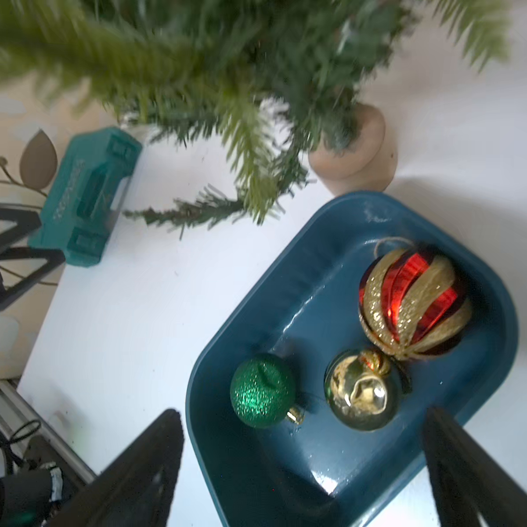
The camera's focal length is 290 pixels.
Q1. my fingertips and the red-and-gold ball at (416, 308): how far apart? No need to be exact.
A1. 12 centimetres

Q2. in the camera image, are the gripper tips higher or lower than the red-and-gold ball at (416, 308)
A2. lower

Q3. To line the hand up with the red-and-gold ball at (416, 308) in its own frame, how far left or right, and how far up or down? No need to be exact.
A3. right: 8 centimetres; down: 2 centimetres

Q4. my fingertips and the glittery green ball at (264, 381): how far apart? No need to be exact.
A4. 17 centimetres

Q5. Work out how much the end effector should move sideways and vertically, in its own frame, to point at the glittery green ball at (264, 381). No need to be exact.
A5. left: 3 centimetres; down: 11 centimetres

